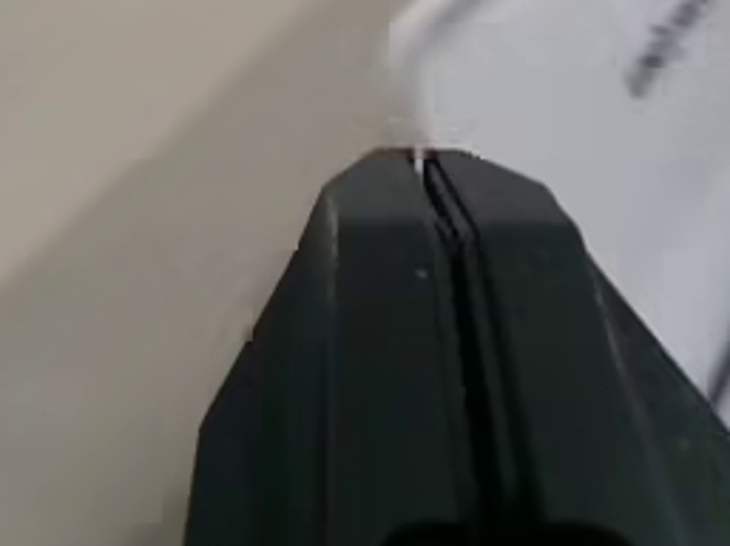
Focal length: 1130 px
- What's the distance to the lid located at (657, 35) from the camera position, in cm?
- Depth: 22.2cm.
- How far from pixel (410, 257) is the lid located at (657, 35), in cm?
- Just about 16.6cm.
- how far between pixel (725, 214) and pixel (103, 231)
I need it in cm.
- I'd say 14.8cm.
